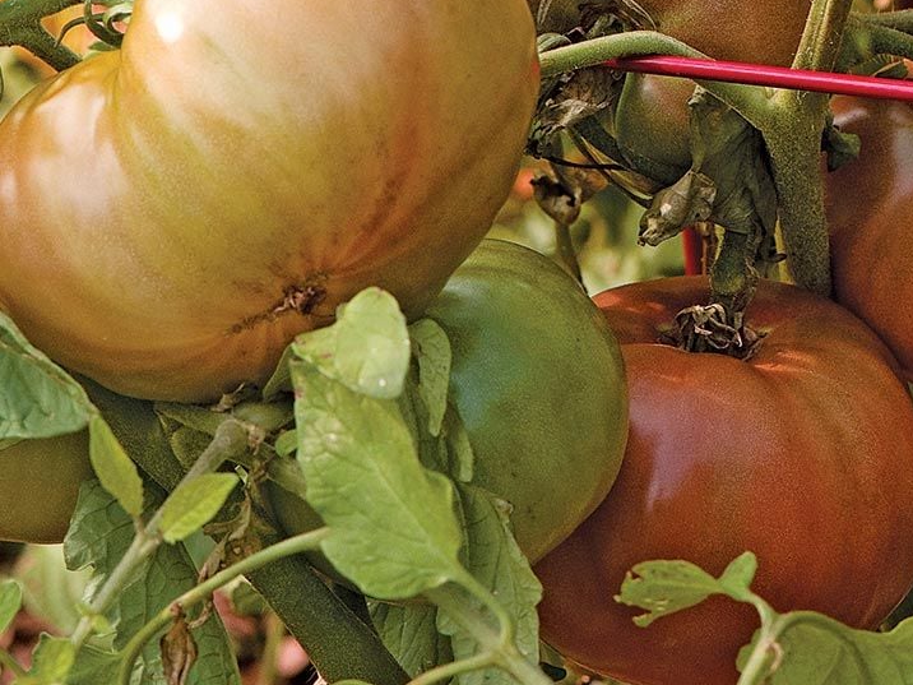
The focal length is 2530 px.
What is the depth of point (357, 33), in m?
0.499
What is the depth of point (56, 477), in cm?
53.9
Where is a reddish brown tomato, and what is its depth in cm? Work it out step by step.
Pixel: (746, 485)
Edges: (589, 669), (872, 336)
Size in the image = √((872 - 589)² + (669 - 336)²) = 437 px
Physical size ≈ 10.4 cm
Distance = focal length × physical size / size in the image = 2530 × 10.4 / 437 = 60.2 cm
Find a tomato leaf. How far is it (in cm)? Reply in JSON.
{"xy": [520, 602], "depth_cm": 51.7}
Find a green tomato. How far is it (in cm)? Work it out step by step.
Pixel: (524, 392)
Edges: (527, 555), (529, 249)
Size in the image = √((529 - 527)² + (555 - 249)²) = 306 px
Physical size ≈ 6.8 cm
Distance = focal length × physical size / size in the image = 2530 × 6.8 / 306 = 56.2 cm
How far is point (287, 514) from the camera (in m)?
0.548
